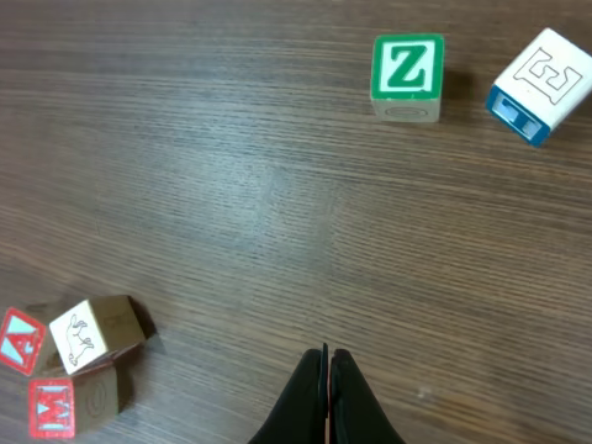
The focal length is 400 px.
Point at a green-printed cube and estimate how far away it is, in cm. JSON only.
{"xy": [407, 53], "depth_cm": 17.5}
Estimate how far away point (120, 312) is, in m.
0.22
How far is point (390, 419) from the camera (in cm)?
19.2
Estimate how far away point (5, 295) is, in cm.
25.9
